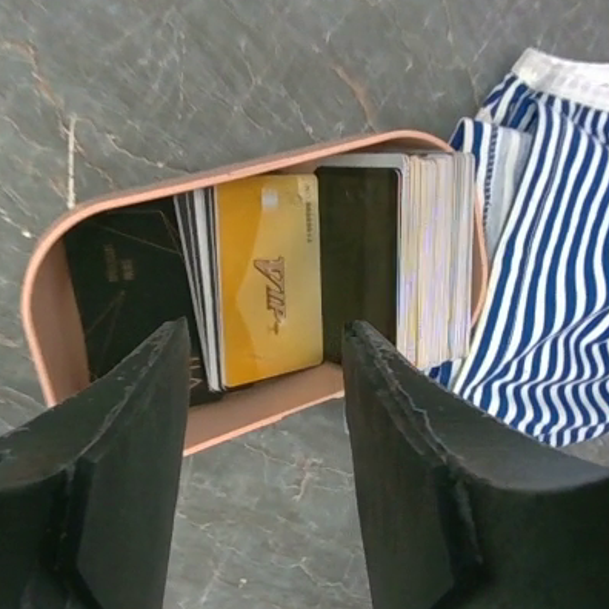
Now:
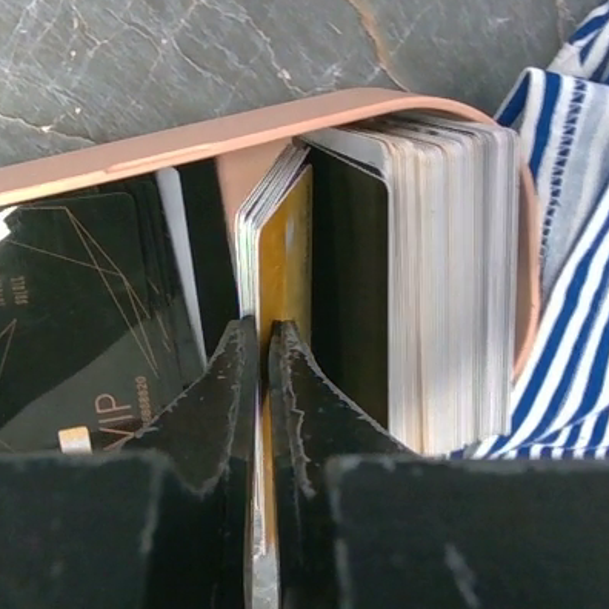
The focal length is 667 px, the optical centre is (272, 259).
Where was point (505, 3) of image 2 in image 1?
[441, 84]
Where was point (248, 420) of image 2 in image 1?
on the gripper
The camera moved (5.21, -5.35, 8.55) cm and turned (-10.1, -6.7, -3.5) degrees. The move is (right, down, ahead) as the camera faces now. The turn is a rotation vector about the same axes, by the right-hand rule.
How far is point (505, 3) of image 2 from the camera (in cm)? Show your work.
Same point in image 1: (441, 84)
Lens distortion: small
Corrected for the turn = (441, 84) rotated by (10.1, 6.7, 3.5) degrees = (557, -45)
Parallax in x = 557 - 505 = 52 px
Pixels from centre = 557 - 272 = 285 px
Depth = (focal length * move right - pixels from centre * move ahead) / parallax = (667 * 5.21 - 285 * 8.55) / 52 = (3475.07 - 2436.75) / 52 = 1038.32 / 52 = 20.0 cm
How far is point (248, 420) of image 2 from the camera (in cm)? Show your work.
Same point in image 1: it moves with the camera, so can't triangulate
Depth by eye ~ 9.1 cm
